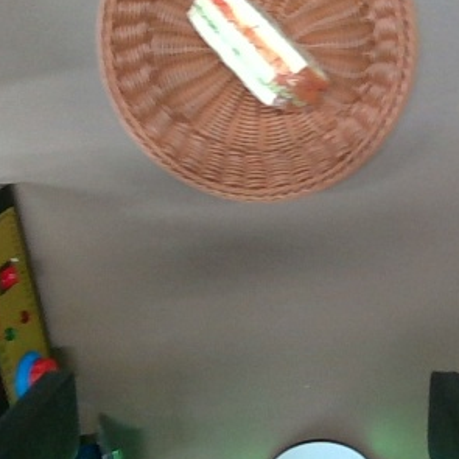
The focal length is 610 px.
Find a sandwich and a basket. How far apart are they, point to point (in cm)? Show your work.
Sandwich: at (257, 44), depth ≈ 51.1 cm
Basket: at (168, 111), depth ≈ 61.2 cm
Offset in the image plane ≈ 10.7 cm
Depth offset = 61.2 − 51.1 = 10.1 cm
Total distance = √(offset in the image plane² + depth offset²) = √(10.7² + 10.1²) = 14.7 cm
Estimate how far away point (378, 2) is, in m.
0.562
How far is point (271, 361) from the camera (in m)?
0.715
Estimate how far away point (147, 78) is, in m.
0.599
